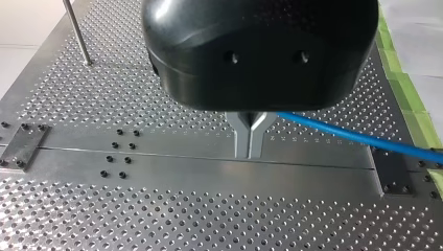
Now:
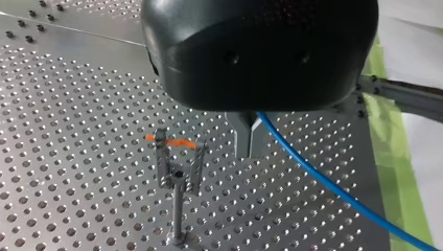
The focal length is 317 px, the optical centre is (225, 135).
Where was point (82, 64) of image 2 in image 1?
[175, 192]
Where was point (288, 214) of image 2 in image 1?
out of view
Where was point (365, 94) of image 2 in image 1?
[430, 171]
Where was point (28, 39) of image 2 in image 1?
[122, 176]
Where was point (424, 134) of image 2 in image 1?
out of view
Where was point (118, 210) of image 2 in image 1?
out of view
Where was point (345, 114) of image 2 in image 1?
[420, 197]
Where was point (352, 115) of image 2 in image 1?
[426, 197]
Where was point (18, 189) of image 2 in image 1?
out of view
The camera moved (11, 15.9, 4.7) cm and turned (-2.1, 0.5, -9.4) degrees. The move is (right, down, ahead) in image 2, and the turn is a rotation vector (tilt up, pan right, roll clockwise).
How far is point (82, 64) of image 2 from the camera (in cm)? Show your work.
Match in image 1: (175, 192)
Lens distortion: small
With the camera's turn undone = (175, 192) rotated by (2.1, -0.5, 9.4) degrees = (165, 171)
Parallax in y = 171 - 64 = 107 px
Pixels from centre = 171 - 135 = 36 px
Depth = (focal length · move down - pixels from centre · move ahead) / parallax = (317 · 15.9 - 36 · 4.7) / 107 = (5040.3 - 169.2) / 107 = 4871.1 / 107 = 45.5 cm
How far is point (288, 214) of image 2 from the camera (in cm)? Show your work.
Match in image 1: out of view, so can't triangulate
Estimated depth ≈ 35.2 cm
